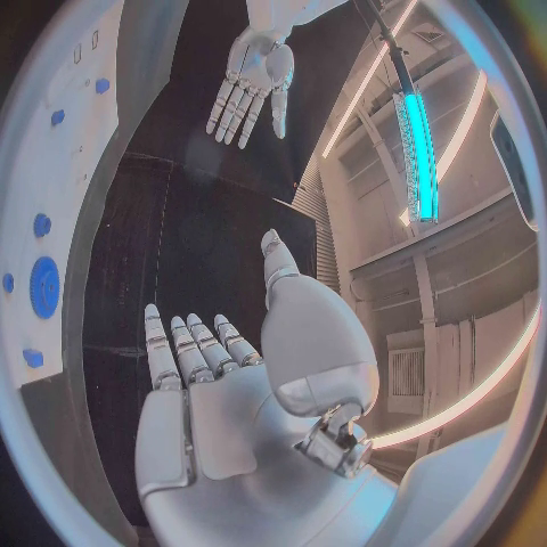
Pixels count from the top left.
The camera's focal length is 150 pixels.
farthest of point (x=344, y=137) and point (x=147, y=190) ... Point (x=344, y=137)
point (x=169, y=184) compared to point (x=384, y=146), nearer ... Point (x=169, y=184)
dist point (x=165, y=127) to point (x=187, y=165) ... 231 mm
